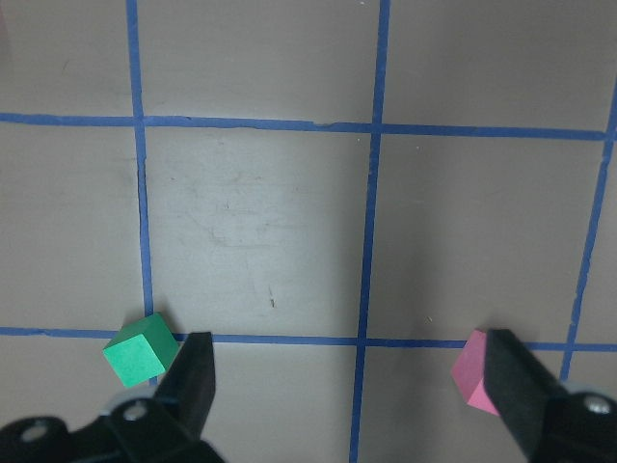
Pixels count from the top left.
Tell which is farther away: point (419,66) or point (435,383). point (435,383)
